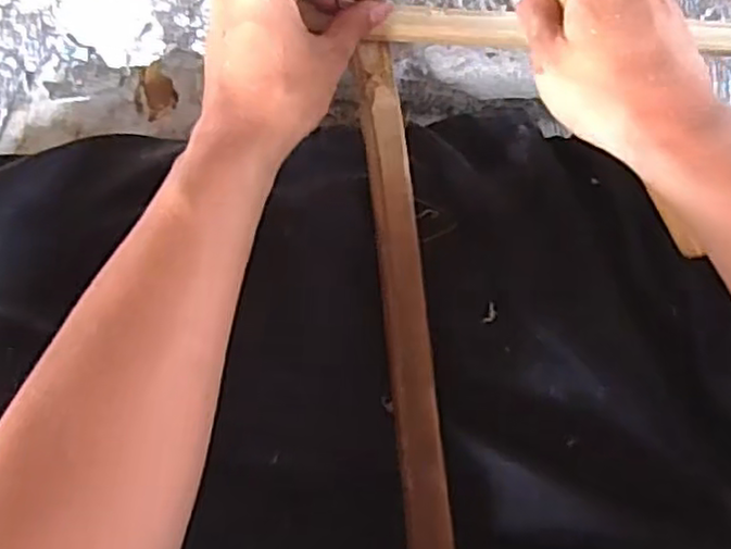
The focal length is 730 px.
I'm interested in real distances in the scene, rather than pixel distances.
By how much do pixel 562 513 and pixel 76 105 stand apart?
426 millimetres

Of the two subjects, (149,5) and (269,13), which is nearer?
(269,13)

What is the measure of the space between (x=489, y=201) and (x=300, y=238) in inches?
4.49

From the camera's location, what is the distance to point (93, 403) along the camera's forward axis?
0.953ft

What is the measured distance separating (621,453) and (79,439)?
0.257 metres

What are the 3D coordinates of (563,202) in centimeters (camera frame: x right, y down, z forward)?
(11.4, -4.2, 41.3)

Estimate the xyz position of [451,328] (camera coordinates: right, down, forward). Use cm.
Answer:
(4.9, 3.0, 42.1)

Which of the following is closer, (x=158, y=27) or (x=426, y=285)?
(x=426, y=285)

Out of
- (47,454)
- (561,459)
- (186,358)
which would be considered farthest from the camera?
(561,459)

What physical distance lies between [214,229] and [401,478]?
16.6 cm

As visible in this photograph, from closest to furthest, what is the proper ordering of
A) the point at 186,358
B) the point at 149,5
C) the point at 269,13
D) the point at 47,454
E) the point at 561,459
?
the point at 47,454
the point at 186,358
the point at 269,13
the point at 561,459
the point at 149,5

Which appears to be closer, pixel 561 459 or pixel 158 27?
pixel 561 459

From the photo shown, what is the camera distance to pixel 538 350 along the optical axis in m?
0.406

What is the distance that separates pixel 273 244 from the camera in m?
0.396

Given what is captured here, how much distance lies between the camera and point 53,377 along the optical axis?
0.296 m

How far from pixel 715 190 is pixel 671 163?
0.021 m

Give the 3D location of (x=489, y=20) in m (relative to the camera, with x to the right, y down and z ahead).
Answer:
(0.075, -0.154, 0.425)

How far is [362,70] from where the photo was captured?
419mm

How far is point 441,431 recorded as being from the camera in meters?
0.409

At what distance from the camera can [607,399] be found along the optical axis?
0.389 m

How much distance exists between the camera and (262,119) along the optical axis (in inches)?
14.13

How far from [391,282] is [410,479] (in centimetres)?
10.4

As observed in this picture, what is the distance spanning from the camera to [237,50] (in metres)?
0.359
